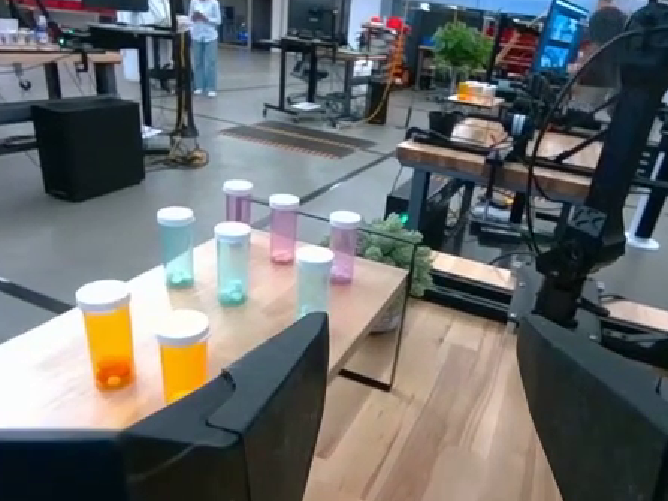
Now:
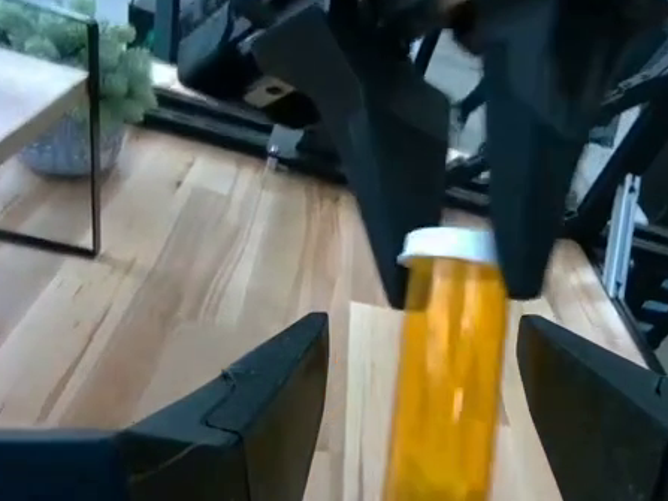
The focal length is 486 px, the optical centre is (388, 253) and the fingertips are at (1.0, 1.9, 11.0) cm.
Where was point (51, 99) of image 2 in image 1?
[393, 289]
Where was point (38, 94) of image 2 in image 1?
[387, 285]
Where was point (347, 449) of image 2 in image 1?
out of view
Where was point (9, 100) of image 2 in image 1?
[372, 290]
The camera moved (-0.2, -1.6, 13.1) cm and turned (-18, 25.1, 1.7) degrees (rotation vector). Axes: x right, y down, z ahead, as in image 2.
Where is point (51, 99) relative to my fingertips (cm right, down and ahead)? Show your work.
Match in image 1: (393, 289)
Lens distortion: small
Without the rotation = (393, 289) rotated by (18, -25.1, -1.7) degrees = (160, 130)
Shift in x = 160 - 51 = 109 px
Pixels from centre = 160 - 388 = -228 px
Depth = (focal length * move right - pixels from centre * move ahead) / shift = (486 * (-0.2) - (-228) * 13.1) / 109 = (-97.2 - (-2986.8)) / 109 = 2889.6 / 109 = 26.5 cm
Right of the camera ~ -18.6 cm
Down from the camera ~ -8.5 cm
From the fingertips = (right, down, depth) - fingertips = (-18.6, -8.5, 26.5) - (1.0, 1.9, 11.0) = (-19.6, -10.4, 15.5) cm
Would closing now pinch that exact spot? no
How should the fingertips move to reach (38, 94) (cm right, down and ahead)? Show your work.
Match in image 1: (387, 285)
Lens distortion: small
Without the rotation = (387, 285) rotated by (18, -25.1, -1.7) degrees = (152, 126)
Shift in x = 152 - 38 = 114 px
Pixels from centre = 152 - 388 = -236 px
Depth = (focal length * move right - pixels from centre * move ahead) / shift = (486 * (-0.2) - (-236) * 13.1) / 114 = (-97.2 - (-3091.6)) / 114 = 2994.4 / 114 = 26.3 cm
Right of the camera ~ -19.3 cm
Down from the camera ~ -8.7 cm
From the fingertips = (right, down, depth) - fingertips = (-19.3, -8.7, 26.3) - (1.0, 1.9, 11.0) = (-20.3, -10.6, 15.3) cm
Would closing now pinch that exact spot? no
